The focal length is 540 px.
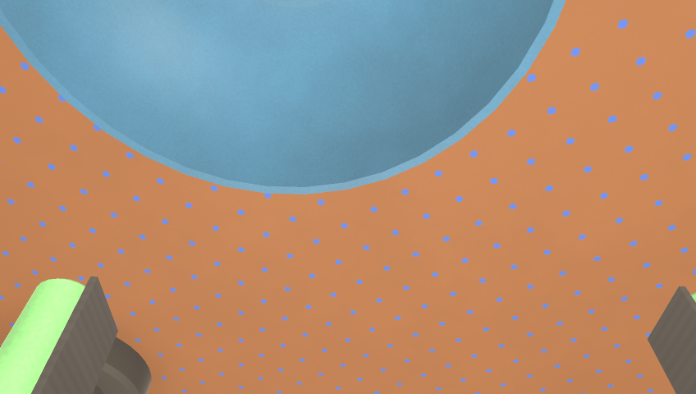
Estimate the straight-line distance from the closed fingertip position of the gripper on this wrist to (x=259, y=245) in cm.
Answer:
16.7

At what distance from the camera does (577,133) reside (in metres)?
0.216

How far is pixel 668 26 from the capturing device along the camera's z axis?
18.8 cm

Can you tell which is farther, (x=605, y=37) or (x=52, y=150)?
(x=52, y=150)

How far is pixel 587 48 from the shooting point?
0.194 meters

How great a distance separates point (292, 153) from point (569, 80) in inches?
4.22

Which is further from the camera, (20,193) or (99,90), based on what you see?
(20,193)

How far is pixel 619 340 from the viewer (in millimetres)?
293

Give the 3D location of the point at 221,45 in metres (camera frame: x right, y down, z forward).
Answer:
(-0.045, -0.054, 0.191)

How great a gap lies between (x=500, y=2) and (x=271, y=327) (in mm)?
213

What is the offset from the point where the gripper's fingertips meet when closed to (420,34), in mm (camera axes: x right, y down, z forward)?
(16, -76, 74)

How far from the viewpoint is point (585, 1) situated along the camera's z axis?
18.4 cm

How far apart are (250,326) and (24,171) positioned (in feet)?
0.453

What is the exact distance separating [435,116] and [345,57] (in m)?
0.042

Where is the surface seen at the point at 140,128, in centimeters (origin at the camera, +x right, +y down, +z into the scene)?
(-6.7, -2.2, 17.5)

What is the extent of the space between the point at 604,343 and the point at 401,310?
11.4 centimetres

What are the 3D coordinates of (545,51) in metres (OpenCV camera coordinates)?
(0.072, -0.053, 0.196)

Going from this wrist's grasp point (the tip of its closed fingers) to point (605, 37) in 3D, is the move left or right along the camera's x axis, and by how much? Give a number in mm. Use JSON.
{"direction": "right", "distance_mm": 84}

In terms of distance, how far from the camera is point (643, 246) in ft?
0.822

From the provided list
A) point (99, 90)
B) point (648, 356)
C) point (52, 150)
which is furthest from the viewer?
point (648, 356)

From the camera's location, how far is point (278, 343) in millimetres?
311

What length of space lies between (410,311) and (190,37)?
177mm

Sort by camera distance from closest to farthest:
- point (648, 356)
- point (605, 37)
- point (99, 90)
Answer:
point (99, 90) → point (605, 37) → point (648, 356)

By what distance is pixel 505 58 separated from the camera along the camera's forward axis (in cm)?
15.5

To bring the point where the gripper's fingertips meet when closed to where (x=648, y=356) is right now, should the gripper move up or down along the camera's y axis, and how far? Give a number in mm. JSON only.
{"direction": "down", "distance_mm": 67}

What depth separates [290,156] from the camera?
18.7 cm
